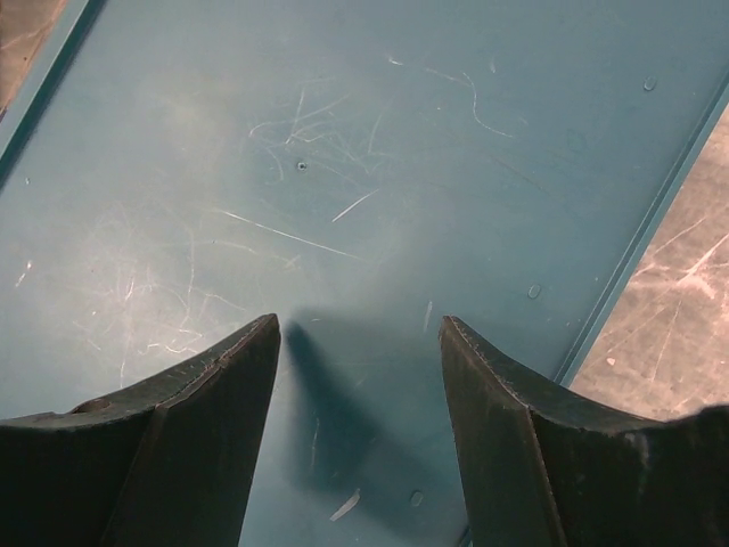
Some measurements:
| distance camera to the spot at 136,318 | 6.5 inches. |
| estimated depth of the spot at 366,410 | 6.1 inches. |
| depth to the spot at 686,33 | 5.8 inches. |
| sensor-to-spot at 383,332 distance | 6.1 inches. |
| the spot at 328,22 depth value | 6.4 inches. |
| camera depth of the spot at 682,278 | 11.6 inches. |
